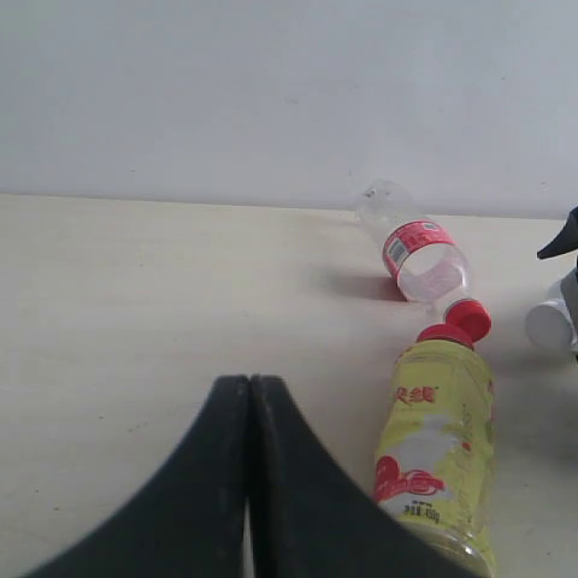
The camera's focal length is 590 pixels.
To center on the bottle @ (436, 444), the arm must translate right.
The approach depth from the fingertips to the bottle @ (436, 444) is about 15.6 centimeters.
